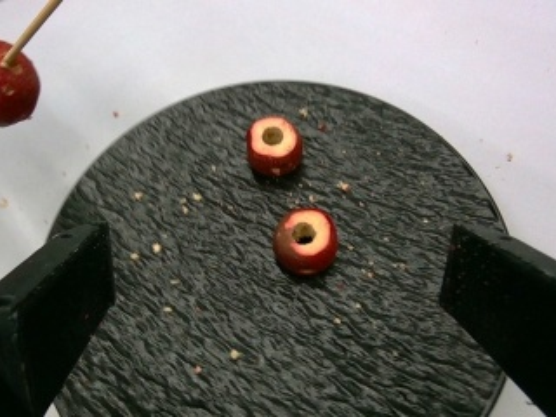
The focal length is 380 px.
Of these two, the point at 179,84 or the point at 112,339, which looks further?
the point at 179,84

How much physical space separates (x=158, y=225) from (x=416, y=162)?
0.435 feet

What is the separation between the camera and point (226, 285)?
0.566 ft

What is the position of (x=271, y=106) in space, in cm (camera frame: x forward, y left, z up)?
(22.0, 0.4, 5.9)

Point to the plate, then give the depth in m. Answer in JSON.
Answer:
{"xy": [397, 365], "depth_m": 0.145}

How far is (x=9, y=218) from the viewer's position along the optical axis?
21.3 centimetres

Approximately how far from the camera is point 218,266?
17.8cm

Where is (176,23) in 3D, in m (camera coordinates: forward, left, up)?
(0.312, 0.086, 0.157)

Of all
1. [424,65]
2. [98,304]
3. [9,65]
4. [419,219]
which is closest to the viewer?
[98,304]

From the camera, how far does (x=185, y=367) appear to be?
15.1cm

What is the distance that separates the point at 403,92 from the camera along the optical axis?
0.24 metres

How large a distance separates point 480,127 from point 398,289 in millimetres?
119

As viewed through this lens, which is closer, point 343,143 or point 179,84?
point 343,143

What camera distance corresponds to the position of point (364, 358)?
0.490 feet

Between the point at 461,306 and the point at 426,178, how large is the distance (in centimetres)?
10.6

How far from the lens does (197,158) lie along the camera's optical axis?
210 millimetres

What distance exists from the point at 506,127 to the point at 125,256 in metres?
0.22

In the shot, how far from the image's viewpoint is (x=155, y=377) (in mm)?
148
